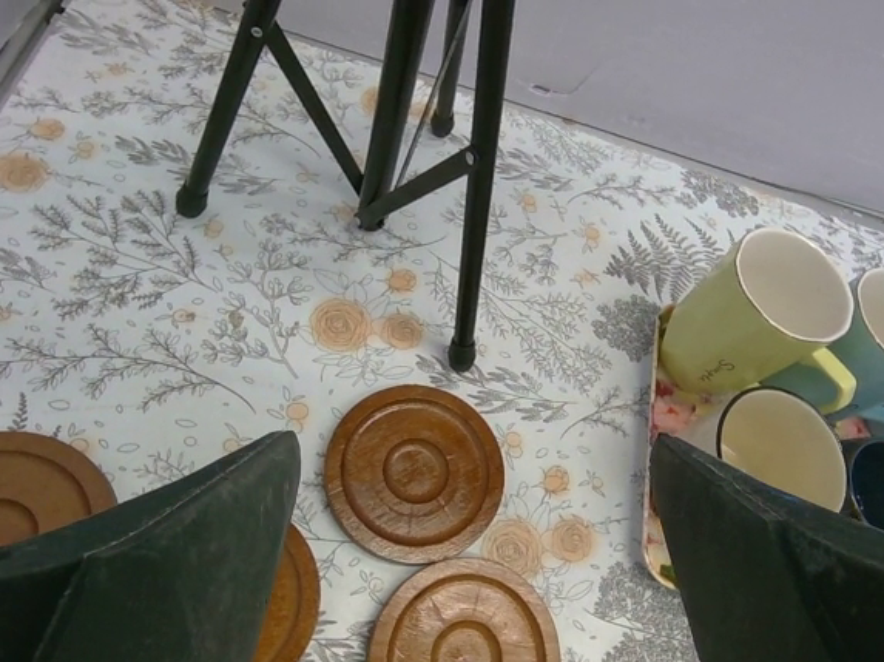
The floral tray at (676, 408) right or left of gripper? right
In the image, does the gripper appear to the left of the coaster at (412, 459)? No.
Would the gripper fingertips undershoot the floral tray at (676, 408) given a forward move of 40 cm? No.
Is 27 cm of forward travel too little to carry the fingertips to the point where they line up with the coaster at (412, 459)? No.
